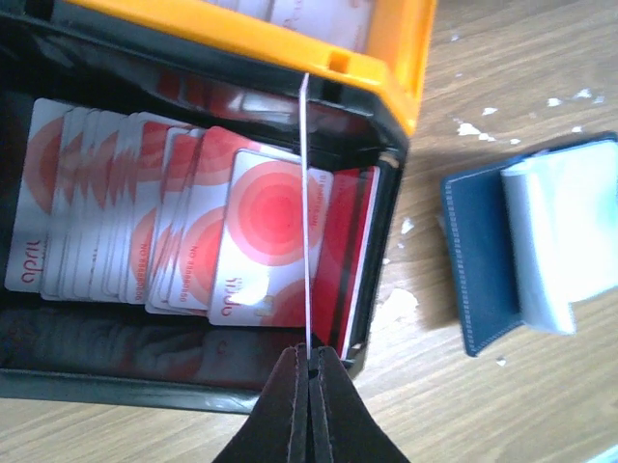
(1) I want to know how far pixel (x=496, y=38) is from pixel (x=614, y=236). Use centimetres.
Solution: 15.1
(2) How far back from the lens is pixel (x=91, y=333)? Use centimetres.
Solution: 14.9
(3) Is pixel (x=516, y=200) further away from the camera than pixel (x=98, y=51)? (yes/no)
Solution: yes
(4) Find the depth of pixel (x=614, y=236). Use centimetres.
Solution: 24.7
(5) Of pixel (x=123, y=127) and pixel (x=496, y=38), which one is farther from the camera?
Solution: pixel (x=496, y=38)
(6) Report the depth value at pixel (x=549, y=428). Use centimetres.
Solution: 26.7
